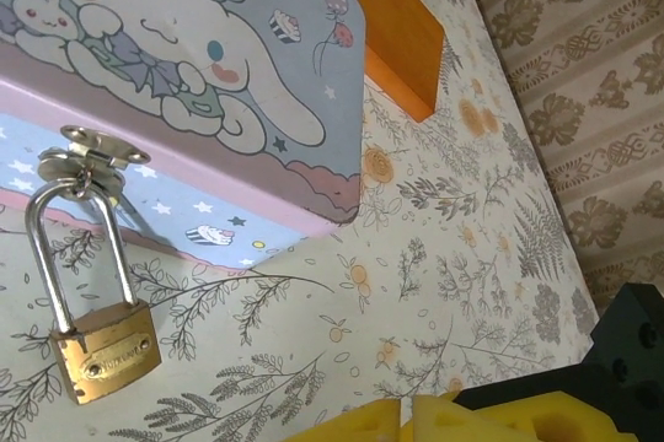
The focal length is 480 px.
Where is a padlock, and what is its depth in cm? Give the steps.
Pixel: (105, 349)
Edges: (51, 182), (121, 387)
Size in the image = sqrt((121 - 51)^2 + (387 - 182)^2) = 217 px
Actual size: about 7.1 cm
Depth = focal length * actual size / size in the image = 480 * 7.1 / 217 = 15.7 cm
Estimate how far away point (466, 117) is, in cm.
46.6
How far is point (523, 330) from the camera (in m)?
0.413
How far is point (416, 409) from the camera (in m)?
0.083
